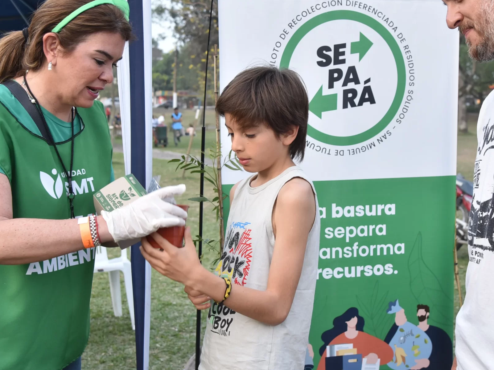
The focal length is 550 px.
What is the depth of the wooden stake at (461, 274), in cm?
252.5
